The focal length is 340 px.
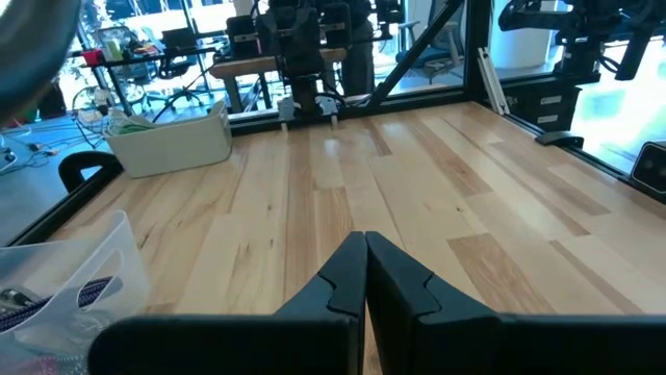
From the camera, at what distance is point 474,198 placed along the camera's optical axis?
0.41m

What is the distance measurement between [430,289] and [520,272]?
275mm

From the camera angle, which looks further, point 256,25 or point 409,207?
point 256,25

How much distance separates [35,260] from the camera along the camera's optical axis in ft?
1.12

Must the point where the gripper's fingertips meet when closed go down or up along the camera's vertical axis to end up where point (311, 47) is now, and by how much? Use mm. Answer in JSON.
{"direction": "up", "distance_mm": 256}

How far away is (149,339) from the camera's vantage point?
0.04 metres

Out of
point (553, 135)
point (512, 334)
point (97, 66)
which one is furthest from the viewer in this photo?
point (97, 66)

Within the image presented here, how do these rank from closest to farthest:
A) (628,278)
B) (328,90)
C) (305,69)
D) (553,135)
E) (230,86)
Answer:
(628,278)
(553,135)
(305,69)
(328,90)
(230,86)

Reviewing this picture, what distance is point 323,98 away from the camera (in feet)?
2.46

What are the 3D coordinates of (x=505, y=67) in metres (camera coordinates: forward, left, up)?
(3.778, -1.917, 1.399)

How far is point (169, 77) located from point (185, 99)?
27.6 centimetres

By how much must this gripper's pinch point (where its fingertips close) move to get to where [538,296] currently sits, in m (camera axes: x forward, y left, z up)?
(0.163, -0.155, -0.067)

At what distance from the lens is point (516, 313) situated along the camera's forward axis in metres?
0.26

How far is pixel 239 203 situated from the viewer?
469mm

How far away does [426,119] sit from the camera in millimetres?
674

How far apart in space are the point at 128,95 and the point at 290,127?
3647mm

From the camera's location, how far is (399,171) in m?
0.49

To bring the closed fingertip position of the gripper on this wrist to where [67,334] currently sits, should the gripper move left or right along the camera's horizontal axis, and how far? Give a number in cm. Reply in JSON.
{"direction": "left", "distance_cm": 20.3}

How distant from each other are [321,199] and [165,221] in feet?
0.69

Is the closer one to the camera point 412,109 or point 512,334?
point 512,334

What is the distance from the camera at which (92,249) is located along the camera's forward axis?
1.113ft

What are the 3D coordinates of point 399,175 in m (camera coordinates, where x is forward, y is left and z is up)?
(0.481, -0.091, 0.022)

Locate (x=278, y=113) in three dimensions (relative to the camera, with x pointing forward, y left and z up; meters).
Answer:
(0.769, 0.130, 0.178)

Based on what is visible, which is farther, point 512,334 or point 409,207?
point 409,207

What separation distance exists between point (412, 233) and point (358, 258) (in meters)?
0.29

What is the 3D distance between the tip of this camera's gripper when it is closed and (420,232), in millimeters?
267

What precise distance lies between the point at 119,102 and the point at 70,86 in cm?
57.3
